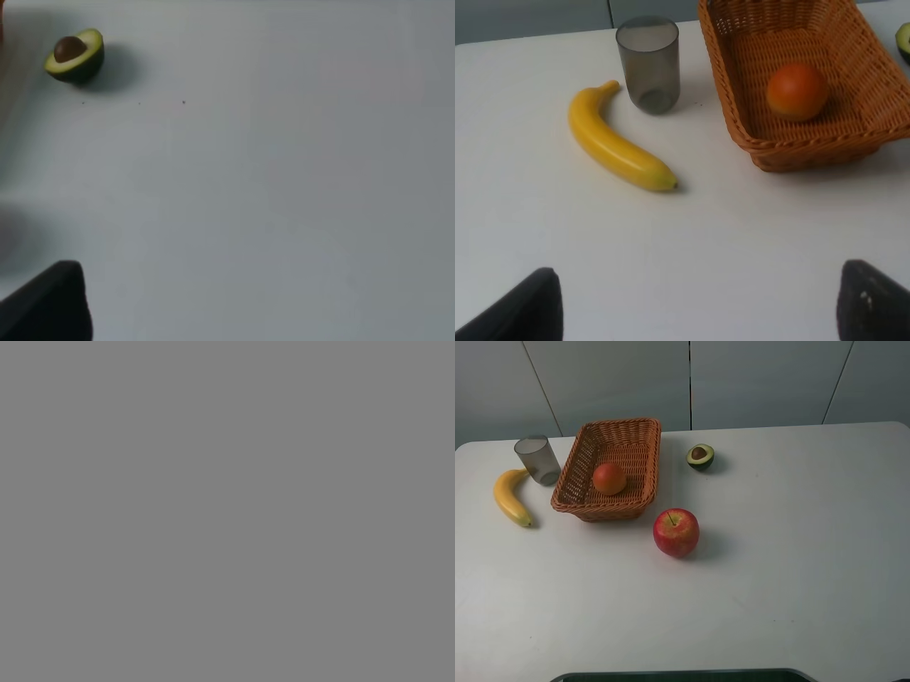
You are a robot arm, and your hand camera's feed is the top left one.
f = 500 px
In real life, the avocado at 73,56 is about 7.2 centimetres long.
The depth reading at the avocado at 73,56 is 54.7 centimetres.
